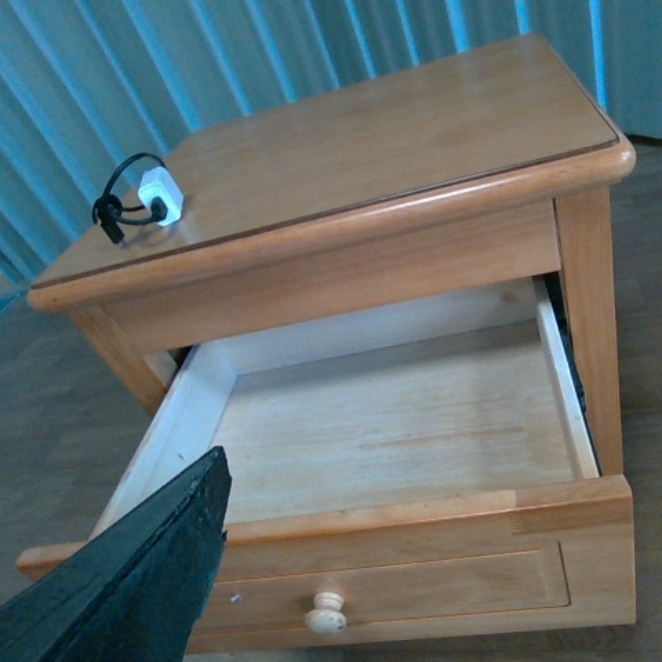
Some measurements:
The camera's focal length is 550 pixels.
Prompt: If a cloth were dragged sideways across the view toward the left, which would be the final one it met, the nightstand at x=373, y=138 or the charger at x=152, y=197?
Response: The charger.

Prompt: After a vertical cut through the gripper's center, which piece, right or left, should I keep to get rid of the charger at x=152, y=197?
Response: Right.

